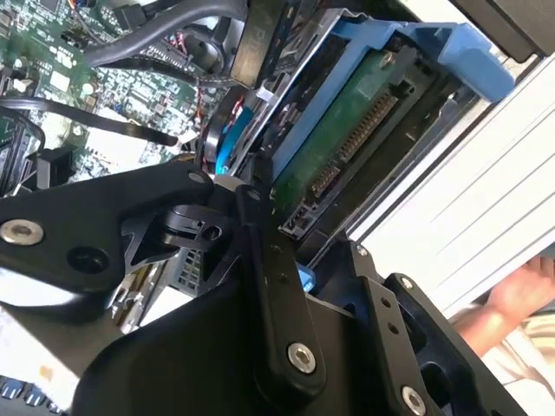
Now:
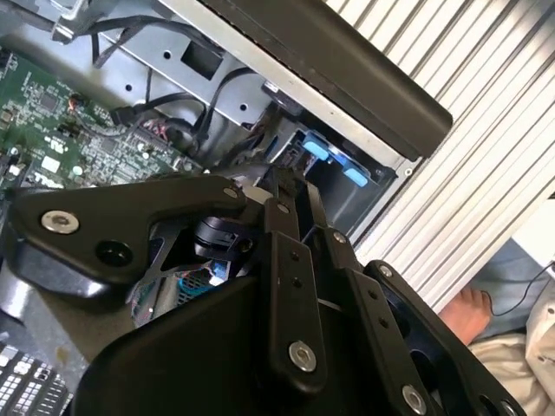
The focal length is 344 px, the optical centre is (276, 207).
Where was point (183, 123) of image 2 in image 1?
[205, 30]
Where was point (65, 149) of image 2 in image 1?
[73, 63]
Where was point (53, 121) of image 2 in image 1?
[57, 27]
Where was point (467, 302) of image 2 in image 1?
[533, 271]
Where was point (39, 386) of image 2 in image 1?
hidden
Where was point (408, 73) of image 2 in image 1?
out of view
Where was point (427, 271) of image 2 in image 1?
[495, 232]
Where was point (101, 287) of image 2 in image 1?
on the gripper
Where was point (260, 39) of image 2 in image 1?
out of view
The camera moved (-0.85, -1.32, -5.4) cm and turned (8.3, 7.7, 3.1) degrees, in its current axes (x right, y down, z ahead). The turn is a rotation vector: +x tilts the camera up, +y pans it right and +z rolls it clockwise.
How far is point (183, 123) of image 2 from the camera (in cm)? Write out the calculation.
In image 1: (205, 30)
Lens distortion: small
With the camera's turn undone = (205, 30) rotated by (-8.3, -7.7, -3.1) degrees = (153, 89)
Parallax in y = 89 − 123 = -34 px
Pixels from centre = 89 − 207 = -118 px
Depth = (focal length × move down − pixels from centre × move ahead) / parallax = (344 × (-1.32) − (-118) × (-5.4)) / (-34) = (-454.08 − 637.2) / (-34) = -1091.28 / (-34) = 32.1 cm
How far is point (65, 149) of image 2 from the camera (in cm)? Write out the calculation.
In image 1: (73, 63)
Lens distortion: small
With the camera's turn undone = (73, 63) rotated by (-8.3, -7.7, -3.1) degrees = (10, 121)
Parallax in x = 10 − 65 = -55 px
Pixels from centre = 10 − 276 = -266 px
Depth = (focal length × move right − pixels from centre × move ahead) / parallax = (344 × (-0.85) − (-266) × (-5.4)) / (-55) = (-292.4 − 1436.4) / (-55) = -1728.8 / (-55) = 31.4 cm
